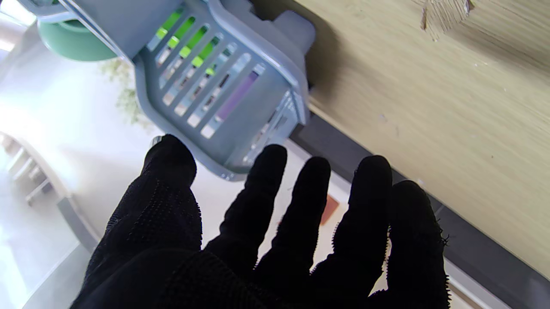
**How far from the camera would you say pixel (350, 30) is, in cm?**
Close to 22.4 cm.

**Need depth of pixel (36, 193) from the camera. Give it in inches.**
It's roughly 32.3 in from the lens.

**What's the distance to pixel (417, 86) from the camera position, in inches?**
Roughly 8.9 in from the viewpoint.

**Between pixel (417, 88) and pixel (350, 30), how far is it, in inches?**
I'd say 3.4 in.

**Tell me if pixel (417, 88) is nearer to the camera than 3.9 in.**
No.

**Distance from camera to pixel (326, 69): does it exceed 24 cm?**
Yes.

